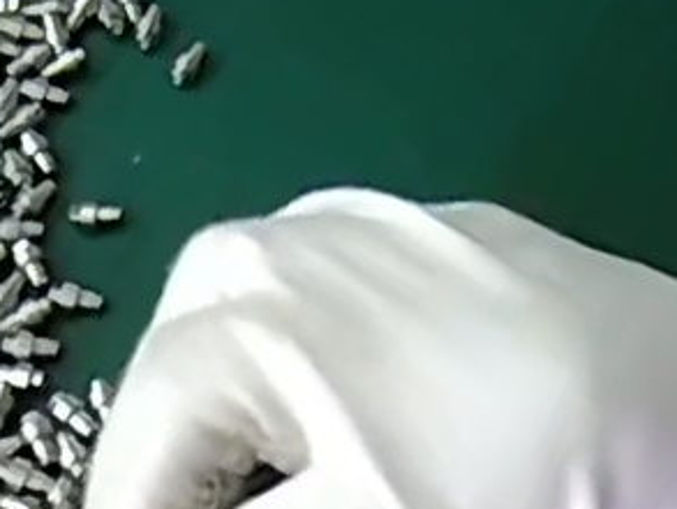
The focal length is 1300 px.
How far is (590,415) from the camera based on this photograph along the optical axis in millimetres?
150

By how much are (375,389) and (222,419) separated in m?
0.02

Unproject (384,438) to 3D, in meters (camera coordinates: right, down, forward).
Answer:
(0.005, 0.021, 0.151)

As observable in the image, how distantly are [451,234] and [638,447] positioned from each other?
0.04 m

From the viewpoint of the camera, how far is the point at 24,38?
27.2cm

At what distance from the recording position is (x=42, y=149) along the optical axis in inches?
10.15

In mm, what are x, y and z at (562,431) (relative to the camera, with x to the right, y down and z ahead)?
(26, 20, 150)

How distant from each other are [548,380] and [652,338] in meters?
0.02

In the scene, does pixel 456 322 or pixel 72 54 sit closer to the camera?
pixel 456 322

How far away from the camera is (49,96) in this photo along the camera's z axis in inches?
10.41

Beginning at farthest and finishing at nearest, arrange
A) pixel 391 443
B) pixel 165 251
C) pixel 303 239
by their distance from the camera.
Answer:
pixel 165 251 > pixel 303 239 > pixel 391 443

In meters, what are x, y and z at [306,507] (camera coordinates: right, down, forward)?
(-0.004, 0.029, 0.150)

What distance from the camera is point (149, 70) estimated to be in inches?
10.73

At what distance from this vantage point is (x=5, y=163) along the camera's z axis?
10.09 inches

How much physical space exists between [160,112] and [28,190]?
0.03 m

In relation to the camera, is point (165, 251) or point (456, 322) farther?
point (165, 251)

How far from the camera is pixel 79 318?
0.794 ft

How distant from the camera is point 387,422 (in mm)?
152

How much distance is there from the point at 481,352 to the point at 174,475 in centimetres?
4.0

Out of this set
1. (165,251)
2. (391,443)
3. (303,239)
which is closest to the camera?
(391,443)

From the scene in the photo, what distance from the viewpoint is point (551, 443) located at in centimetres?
15.0

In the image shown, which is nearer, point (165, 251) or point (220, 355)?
point (220, 355)
